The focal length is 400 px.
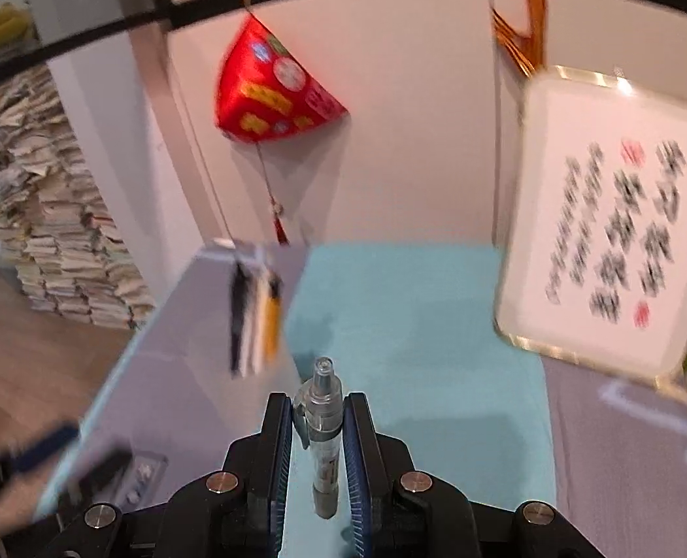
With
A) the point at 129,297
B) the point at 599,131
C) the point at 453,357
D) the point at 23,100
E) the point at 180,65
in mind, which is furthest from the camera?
the point at 129,297

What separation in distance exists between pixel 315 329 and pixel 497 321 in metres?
0.177

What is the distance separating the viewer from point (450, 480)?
0.850 feet

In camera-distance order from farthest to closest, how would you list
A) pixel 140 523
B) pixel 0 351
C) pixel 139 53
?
pixel 0 351 → pixel 139 53 → pixel 140 523

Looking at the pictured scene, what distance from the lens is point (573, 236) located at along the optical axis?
11.72 inches

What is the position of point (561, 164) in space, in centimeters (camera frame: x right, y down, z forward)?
(18.1, -9.6, 29.0)

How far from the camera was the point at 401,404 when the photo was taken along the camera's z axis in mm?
318

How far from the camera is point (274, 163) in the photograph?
26.99 inches

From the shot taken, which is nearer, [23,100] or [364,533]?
[364,533]

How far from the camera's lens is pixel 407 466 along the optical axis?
8.7cm

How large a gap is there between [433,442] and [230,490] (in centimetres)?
24.8

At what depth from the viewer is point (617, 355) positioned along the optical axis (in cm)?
29.3

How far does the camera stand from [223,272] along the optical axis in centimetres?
49.8

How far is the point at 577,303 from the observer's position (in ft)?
1.005

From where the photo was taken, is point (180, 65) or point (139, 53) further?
point (180, 65)

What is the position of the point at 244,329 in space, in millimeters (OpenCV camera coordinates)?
(-71, 37, 284)

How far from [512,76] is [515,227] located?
314 millimetres

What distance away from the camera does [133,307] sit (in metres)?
1.119

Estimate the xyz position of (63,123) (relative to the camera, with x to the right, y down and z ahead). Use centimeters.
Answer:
(-64.7, -37.8, 72.6)

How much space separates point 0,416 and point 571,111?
1.686 meters

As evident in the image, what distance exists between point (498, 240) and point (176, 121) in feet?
2.014

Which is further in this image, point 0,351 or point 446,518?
point 0,351

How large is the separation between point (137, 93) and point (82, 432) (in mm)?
538
